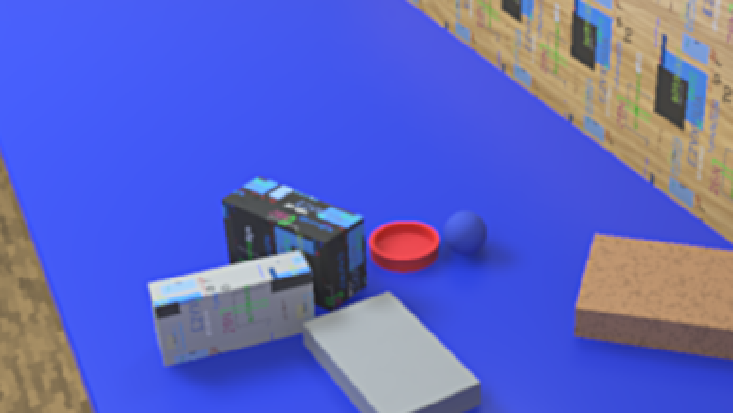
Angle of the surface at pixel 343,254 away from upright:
0 deg
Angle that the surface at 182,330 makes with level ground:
90 deg
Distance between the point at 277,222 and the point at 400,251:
5 inches
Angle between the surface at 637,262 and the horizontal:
0 deg
